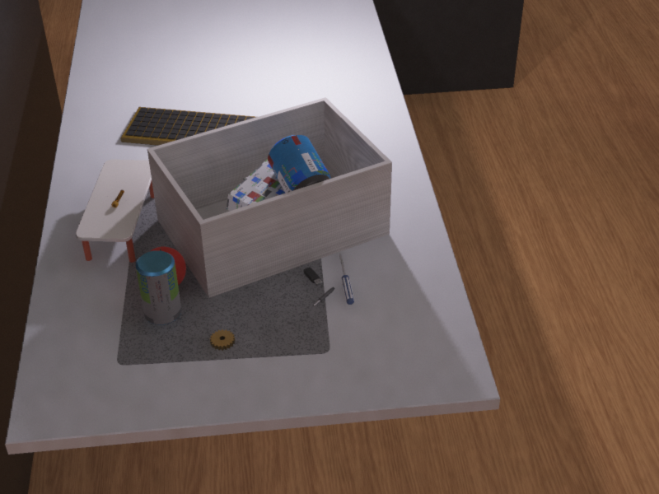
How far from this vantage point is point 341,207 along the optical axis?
6.080ft

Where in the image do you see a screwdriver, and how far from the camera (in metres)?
(347, 286), 1.823 metres

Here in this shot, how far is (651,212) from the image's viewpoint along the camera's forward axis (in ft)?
9.758

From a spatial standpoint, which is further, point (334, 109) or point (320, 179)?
point (334, 109)

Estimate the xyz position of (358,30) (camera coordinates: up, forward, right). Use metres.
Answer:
(0.558, 2.601, 0.076)

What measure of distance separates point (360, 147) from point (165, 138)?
0.496 metres

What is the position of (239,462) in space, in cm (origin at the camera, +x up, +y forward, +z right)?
(-48.8, 228.4, -20.5)

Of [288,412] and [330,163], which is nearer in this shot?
[288,412]

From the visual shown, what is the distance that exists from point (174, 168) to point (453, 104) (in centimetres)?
171.2

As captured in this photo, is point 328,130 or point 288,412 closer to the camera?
point 288,412

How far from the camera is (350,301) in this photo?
5.895 feet

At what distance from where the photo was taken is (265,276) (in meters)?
1.860

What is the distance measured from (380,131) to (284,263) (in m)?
0.511

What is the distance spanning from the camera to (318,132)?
6.752ft

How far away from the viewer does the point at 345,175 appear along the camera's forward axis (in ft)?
5.962

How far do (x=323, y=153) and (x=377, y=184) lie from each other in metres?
0.266

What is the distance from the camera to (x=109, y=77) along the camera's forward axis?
2430 millimetres

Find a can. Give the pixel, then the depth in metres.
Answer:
(158, 287), 1.708 metres

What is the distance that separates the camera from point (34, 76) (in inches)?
104.33
